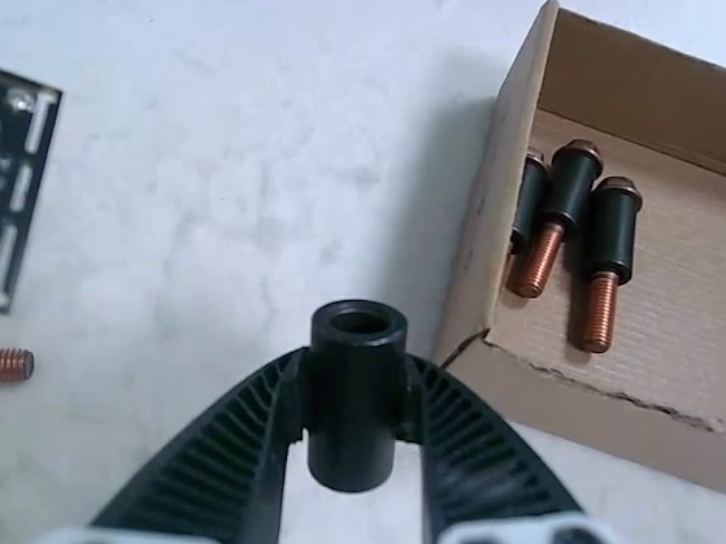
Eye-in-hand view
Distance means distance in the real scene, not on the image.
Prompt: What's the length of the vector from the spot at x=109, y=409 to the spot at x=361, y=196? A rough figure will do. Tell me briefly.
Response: About 11 cm, straight-line.

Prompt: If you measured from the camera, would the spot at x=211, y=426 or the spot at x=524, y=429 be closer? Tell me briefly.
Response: Going with the spot at x=211, y=426.

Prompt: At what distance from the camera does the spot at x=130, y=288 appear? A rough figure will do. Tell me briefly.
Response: 20 cm or so.

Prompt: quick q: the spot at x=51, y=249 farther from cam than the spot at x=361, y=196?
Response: Nope

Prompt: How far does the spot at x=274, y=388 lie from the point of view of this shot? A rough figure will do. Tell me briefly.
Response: About 11 cm.

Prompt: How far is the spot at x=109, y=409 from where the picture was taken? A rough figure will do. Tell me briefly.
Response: I'd say 18 cm.

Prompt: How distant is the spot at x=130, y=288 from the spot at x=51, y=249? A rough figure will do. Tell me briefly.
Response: That's roughly 3 cm.

